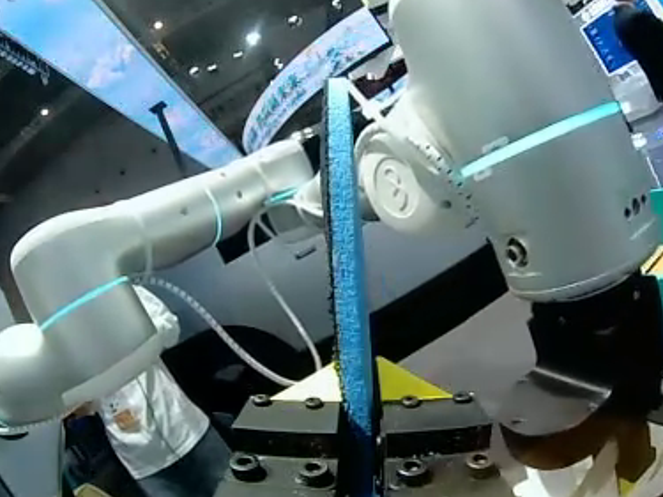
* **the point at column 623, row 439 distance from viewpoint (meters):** 0.14
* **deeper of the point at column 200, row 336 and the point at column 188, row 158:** point at column 188, row 158
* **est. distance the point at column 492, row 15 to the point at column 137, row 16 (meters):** 6.52
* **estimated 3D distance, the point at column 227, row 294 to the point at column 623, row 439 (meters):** 2.60
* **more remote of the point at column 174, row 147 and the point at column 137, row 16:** point at column 174, row 147
